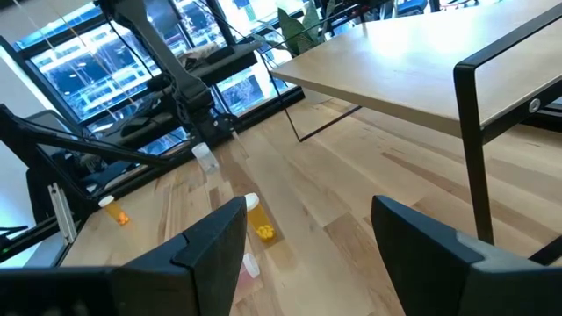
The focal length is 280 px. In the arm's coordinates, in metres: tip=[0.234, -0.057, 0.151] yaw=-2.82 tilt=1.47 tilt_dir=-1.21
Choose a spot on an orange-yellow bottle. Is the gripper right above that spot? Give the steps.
Orange-yellow bottle: pixel (258, 219)
Where the gripper would land: below the image
Offset right in the image ~ -0.101 m
Offset up in the image ~ 0.183 m
Image right, in the arm's axes = (cos(yaw), sin(yaw)) = (cos(-2.82), sin(-2.82)) = (-0.949, -0.316)
Image up, in the arm's axes = (-sin(yaw), cos(yaw)) = (0.316, -0.949)
Move = offset right * image right + offset up * image up = -0.101 * (-0.949, -0.316) + 0.183 * (0.316, -0.949) = (0.154, -0.142) m
Target = tip + move = (0.234, -0.057) + (0.154, -0.142) = (0.388, -0.199) m
Distance to move = sqrt(0.154**2 + (-0.142)**2) = 0.209 m
Lined up (within 0.02 m)? 0.209 >= 0.02, so no
